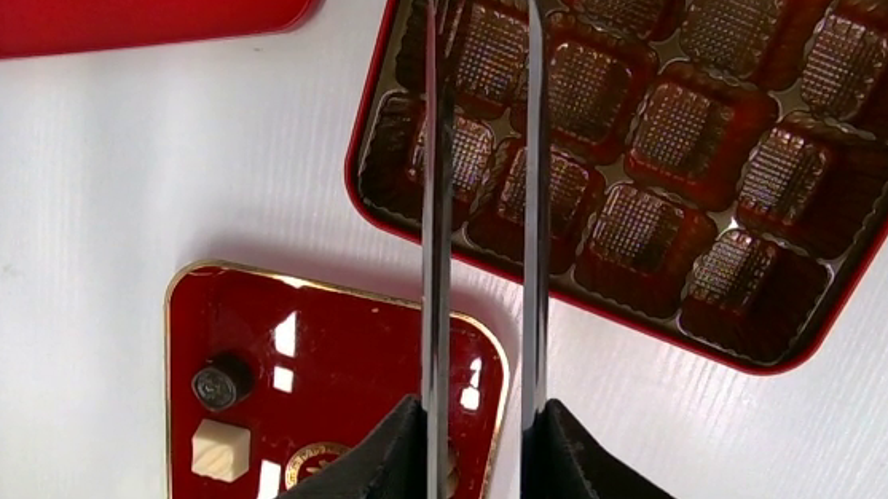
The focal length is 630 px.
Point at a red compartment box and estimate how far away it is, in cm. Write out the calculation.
Pixel: (702, 125)
Edges: (642, 110), (747, 157)
Size in pixels = sqrt((747 - 642)^2 + (157 - 110)^2) = 115 px
Real size ≈ 4.5 cm
Depth = focal length * real size / size in pixels = 630 * 4.5 / 115 = 24.7 cm
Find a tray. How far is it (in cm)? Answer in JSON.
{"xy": [754, 106], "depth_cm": 24.0}
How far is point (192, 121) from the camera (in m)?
0.28
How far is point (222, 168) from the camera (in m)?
0.28
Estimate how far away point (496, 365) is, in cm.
28.8
